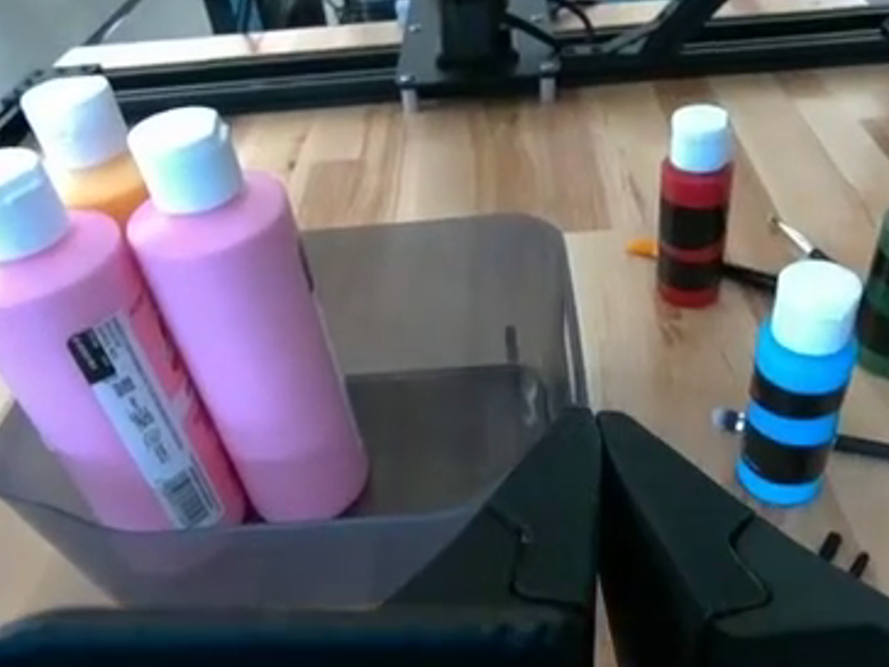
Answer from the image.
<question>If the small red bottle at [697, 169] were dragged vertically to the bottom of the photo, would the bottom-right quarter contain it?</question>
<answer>yes</answer>
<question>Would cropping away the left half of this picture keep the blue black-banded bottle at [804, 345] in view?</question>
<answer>yes</answer>
